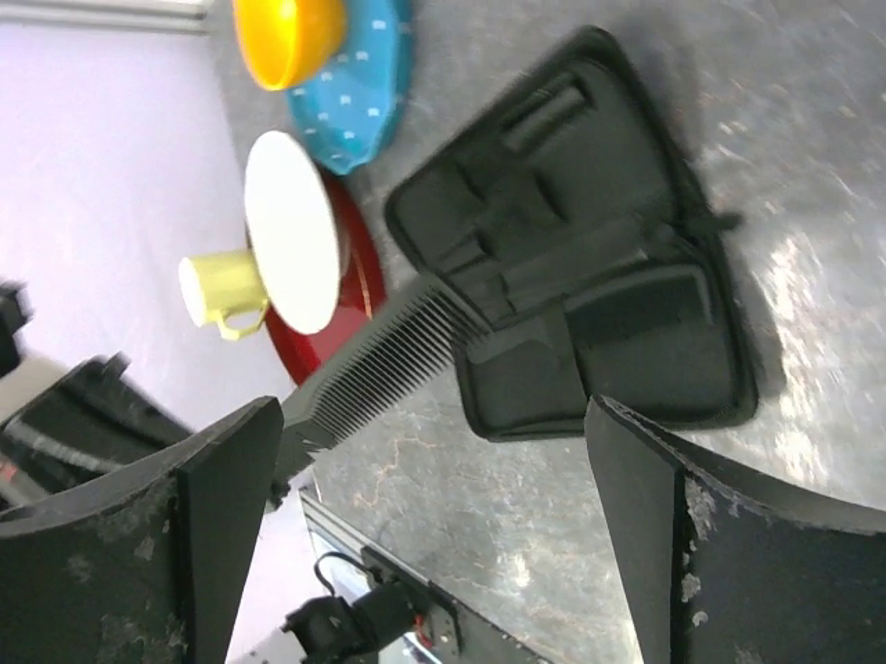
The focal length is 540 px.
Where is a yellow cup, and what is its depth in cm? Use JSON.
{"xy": [223, 289], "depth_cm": 63.1}
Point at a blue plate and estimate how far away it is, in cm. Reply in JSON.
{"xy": [366, 83], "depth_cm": 44.6}
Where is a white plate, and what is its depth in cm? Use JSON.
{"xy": [295, 228], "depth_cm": 58.3}
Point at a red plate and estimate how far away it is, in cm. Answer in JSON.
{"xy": [363, 270], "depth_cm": 50.3}
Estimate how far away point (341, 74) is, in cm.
47.0
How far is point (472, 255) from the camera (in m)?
0.384
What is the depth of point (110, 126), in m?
0.712
